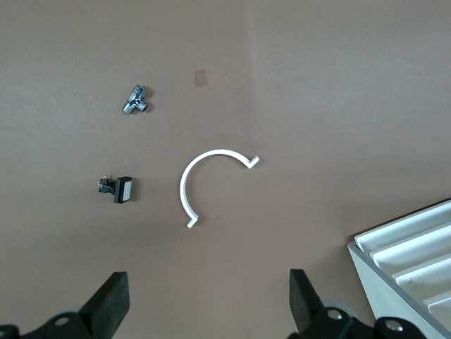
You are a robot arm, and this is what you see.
Horizontal and vertical move so the jaws point at the white curved clip at pixel (249, 164) in inches? Right 2.1 inches, then up 1.8 inches.
What's the approach-axis offset to the white curved clip at pixel (249, 164) from the fingertips in inches? 14.8 inches.
